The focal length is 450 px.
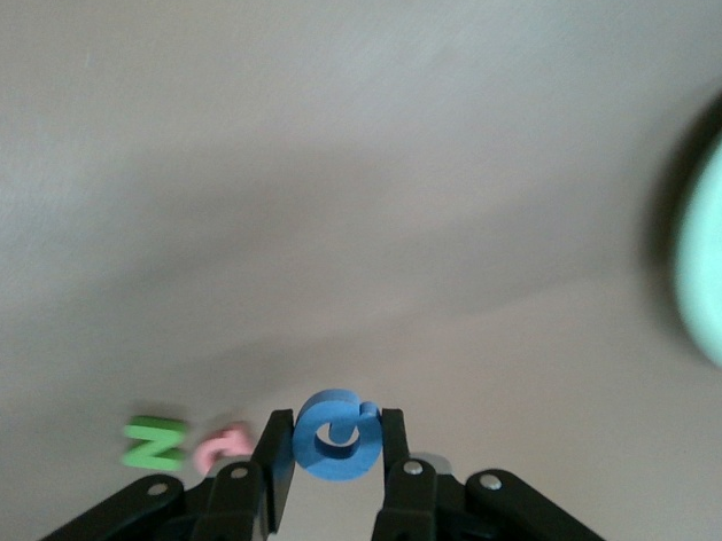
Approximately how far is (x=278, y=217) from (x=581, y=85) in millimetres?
168

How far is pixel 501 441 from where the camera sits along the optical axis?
0.287 m

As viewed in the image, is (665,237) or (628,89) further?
(665,237)

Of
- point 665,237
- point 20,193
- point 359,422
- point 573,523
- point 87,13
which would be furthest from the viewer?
point 665,237

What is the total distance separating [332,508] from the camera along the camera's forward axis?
292mm

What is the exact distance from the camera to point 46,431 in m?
0.257

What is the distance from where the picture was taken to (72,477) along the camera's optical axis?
26.8cm

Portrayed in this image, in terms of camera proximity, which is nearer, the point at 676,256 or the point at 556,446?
the point at 676,256

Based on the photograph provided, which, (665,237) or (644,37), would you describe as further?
(665,237)

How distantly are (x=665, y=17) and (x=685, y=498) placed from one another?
318 millimetres

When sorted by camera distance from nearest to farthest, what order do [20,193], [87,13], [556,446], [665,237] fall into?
[87,13]
[20,193]
[665,237]
[556,446]

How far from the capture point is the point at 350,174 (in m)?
0.226

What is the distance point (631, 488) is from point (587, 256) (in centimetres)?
18.5

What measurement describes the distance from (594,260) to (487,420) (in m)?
0.118

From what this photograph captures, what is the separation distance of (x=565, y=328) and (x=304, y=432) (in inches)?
7.20

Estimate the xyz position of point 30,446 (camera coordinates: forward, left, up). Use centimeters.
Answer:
(25.9, 19.3, -10.3)

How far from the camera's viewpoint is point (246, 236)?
0.232m

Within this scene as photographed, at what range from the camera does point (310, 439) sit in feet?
0.495

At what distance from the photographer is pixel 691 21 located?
0.216 m

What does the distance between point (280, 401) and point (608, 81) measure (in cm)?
24.9

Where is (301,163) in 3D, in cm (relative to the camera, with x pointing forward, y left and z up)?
(22.2, 3.0, 5.4)

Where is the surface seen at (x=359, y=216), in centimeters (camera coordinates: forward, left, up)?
(23.3, 0.1, 2.9)

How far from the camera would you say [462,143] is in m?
0.226
